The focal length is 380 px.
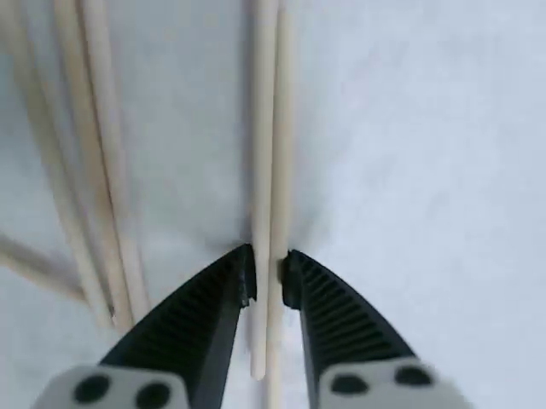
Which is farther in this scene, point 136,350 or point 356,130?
point 356,130

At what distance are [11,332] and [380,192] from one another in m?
0.15

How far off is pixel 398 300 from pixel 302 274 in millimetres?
50

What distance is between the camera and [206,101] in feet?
0.38

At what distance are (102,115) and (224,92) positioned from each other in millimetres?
37

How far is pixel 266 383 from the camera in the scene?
16.3 centimetres

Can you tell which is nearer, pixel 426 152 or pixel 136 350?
pixel 136 350

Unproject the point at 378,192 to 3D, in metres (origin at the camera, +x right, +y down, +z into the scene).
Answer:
(0.032, -0.004, 0.127)

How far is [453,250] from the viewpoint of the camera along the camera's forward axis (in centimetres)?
13.5

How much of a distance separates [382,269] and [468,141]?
0.05 metres

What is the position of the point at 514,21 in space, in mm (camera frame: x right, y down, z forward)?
(65, -51, 107)

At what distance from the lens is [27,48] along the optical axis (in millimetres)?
109

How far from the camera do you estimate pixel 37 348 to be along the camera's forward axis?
0.15 meters

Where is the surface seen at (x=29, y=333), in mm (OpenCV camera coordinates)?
(-99, 50, 150)

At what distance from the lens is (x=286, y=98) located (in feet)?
0.37

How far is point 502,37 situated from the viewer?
4.27 inches

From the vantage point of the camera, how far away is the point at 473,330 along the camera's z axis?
14.9 cm

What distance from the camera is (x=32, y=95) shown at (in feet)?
0.37

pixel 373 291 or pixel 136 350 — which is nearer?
pixel 136 350

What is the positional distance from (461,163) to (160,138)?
0.10 m
